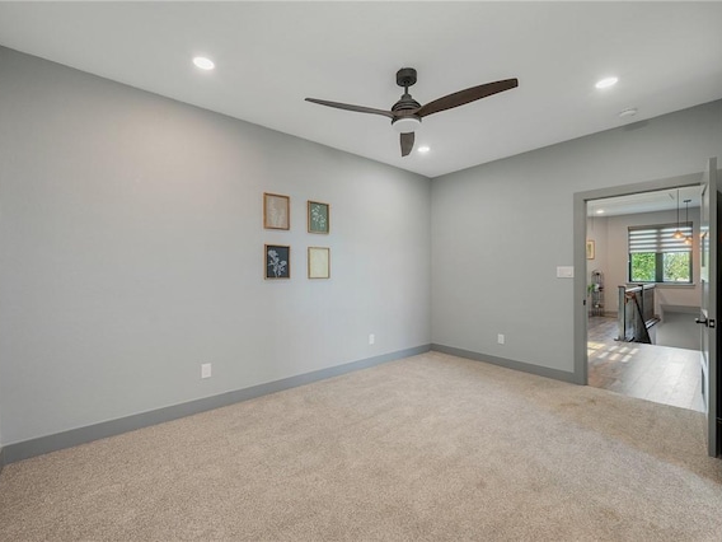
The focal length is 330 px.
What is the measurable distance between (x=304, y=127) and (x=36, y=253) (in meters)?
2.41

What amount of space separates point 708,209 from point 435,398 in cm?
260

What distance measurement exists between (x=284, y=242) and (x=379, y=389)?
1851 millimetres

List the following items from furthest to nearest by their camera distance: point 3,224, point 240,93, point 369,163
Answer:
1. point 369,163
2. point 240,93
3. point 3,224

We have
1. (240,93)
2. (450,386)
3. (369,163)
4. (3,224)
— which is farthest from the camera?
(369,163)

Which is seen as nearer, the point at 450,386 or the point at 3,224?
the point at 3,224

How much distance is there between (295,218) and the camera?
3.59 m

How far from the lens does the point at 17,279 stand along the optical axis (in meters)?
2.15

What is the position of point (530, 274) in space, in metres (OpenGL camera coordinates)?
(2.08, -0.04, -4.07)

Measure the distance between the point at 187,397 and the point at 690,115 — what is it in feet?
16.7

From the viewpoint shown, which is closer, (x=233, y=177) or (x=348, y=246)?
(x=233, y=177)

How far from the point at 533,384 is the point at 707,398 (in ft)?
4.74

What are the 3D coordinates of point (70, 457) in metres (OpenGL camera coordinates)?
(-1.96, -1.26, -2.20)

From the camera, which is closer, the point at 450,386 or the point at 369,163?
the point at 450,386

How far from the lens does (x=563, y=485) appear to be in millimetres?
1944

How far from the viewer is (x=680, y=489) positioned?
1922 mm

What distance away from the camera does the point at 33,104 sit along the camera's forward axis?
2.22 metres

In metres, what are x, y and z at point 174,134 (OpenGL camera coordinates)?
(-1.59, 1.17, -2.80)

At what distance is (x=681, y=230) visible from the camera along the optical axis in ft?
26.2

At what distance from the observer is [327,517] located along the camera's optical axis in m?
1.68

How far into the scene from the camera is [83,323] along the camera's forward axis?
2375 millimetres

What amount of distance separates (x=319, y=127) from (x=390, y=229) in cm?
173

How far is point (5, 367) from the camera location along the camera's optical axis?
2112mm
